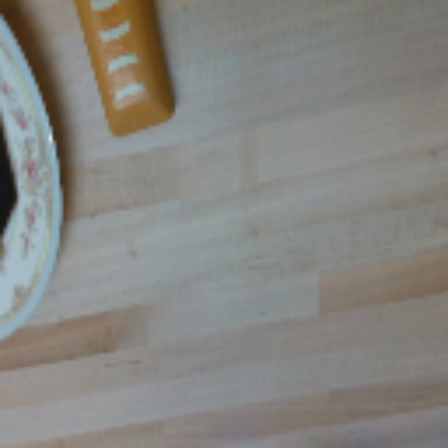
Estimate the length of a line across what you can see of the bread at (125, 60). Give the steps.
Actual size ≈ 4.7 cm
Endpoints: (97, 68), (161, 51)
Size in the image = √((161 − 97)² + (68 − 51)²) = 66 px
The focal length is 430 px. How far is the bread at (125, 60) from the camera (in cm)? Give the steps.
Depth = focal length × actual size / size in the image = 430 × 4.7 / 66 = 30.6 cm
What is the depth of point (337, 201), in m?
0.373
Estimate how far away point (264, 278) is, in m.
0.398
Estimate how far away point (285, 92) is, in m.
0.343
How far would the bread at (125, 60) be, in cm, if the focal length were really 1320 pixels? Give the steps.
Depth = focal length × actual size / size in the image = 1320 × 4.7 / 66 = 94.0 cm
